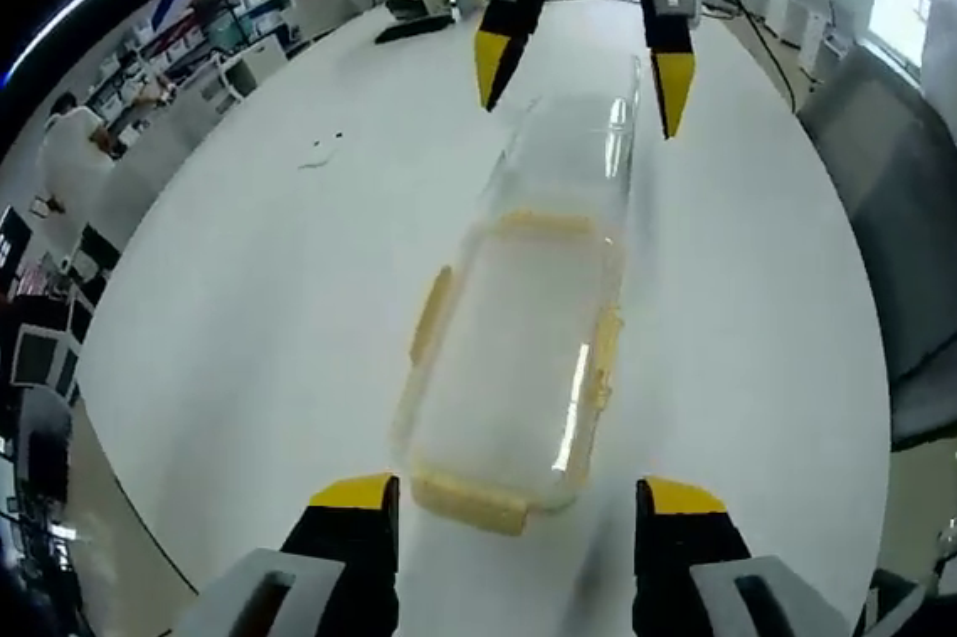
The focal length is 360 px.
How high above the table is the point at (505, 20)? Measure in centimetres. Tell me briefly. It's 14 cm up.
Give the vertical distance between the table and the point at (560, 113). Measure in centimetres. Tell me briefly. Its height is 0 cm.
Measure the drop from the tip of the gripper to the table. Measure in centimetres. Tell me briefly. The tips are 6 cm up.
